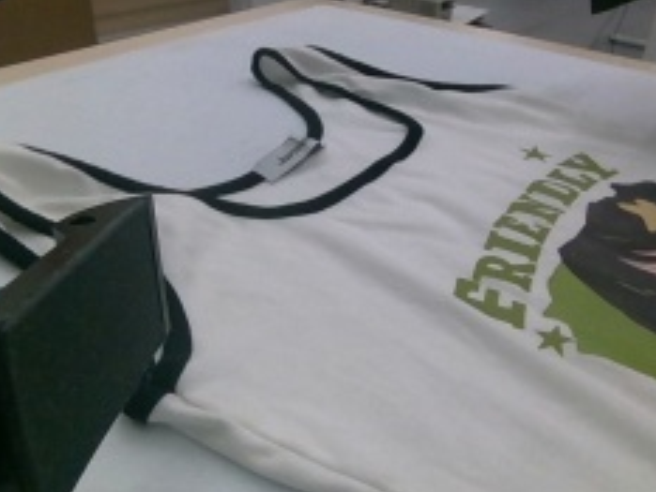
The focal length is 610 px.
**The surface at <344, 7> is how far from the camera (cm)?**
Approximately 68.5 cm.

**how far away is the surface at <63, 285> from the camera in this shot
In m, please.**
Looks like 0.074 m.

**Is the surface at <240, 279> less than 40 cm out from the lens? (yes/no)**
yes

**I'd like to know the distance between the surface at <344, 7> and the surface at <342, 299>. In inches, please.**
approx 21.1 in

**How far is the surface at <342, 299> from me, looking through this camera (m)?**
It's about 0.237 m away.

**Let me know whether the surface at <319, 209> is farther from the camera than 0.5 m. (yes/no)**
no

